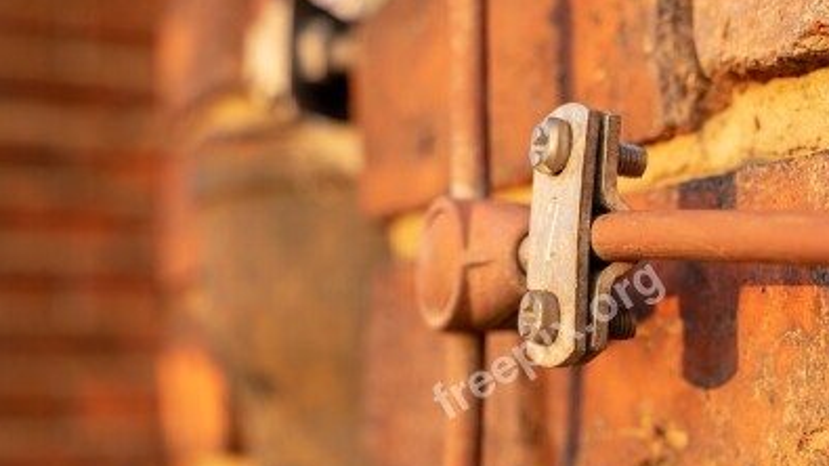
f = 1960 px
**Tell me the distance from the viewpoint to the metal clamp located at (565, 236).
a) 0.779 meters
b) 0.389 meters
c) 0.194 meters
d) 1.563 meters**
b) 0.389 meters

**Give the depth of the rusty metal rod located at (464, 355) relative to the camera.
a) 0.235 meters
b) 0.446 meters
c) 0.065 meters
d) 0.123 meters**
b) 0.446 meters

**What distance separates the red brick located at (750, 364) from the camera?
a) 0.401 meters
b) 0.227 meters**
a) 0.401 meters

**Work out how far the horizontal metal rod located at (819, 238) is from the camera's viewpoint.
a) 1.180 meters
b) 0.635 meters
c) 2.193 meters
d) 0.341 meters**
d) 0.341 meters

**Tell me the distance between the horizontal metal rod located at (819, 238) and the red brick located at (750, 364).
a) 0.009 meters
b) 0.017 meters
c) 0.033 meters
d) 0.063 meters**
d) 0.063 meters

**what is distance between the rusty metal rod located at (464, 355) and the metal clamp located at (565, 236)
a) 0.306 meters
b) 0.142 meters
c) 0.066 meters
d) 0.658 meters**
c) 0.066 meters

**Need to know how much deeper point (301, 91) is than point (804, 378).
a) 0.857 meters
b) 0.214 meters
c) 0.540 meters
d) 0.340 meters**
b) 0.214 meters

